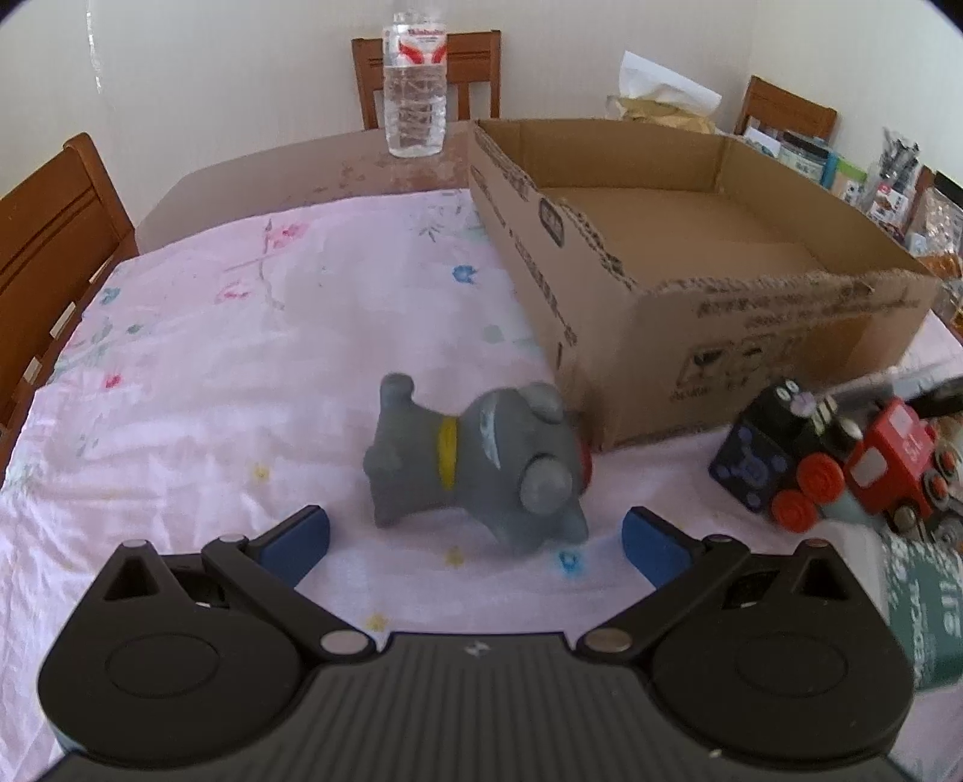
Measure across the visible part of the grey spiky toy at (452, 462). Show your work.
Real size ≈ 7.1 cm
Endpoints: (364, 457), (591, 472)
Size in pixels = sqrt((591 - 364)^2 + (472 - 457)^2) = 227 px
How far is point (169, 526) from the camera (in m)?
0.138
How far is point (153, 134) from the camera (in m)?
0.815
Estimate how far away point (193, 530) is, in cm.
13.9
